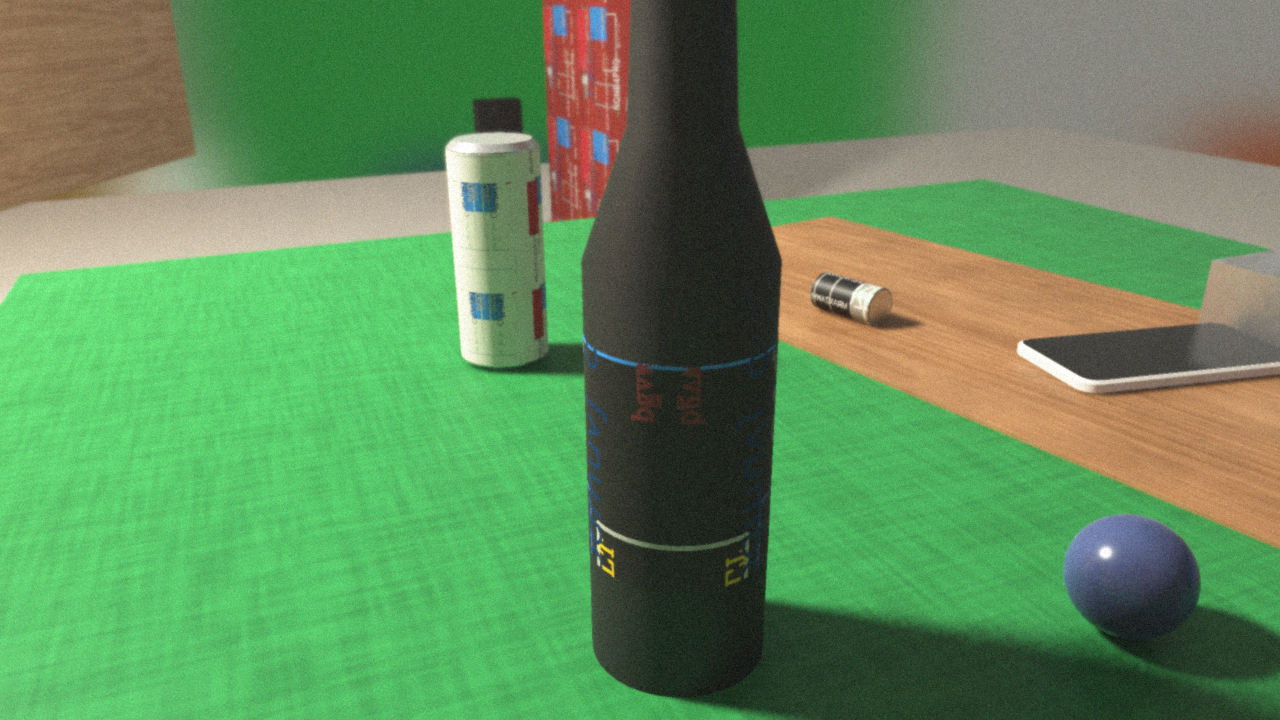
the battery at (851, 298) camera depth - 0.636 m
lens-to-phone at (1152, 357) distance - 0.559 m
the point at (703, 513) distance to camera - 0.285 m
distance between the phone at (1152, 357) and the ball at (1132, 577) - 0.290 m
